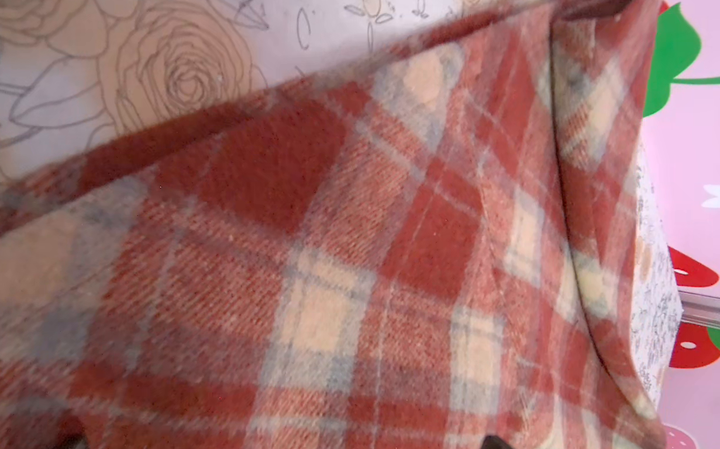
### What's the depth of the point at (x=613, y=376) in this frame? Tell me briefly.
I'd estimate 15.7 inches.

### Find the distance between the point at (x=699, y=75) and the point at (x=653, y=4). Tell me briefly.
They're about 6.4 inches apart.

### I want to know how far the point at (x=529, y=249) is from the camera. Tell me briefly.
I'd say 9.7 inches.

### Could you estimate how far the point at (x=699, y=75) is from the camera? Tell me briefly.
Its depth is about 14.9 inches.

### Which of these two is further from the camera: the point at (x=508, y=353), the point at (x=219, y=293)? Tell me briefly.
Probably the point at (x=508, y=353).

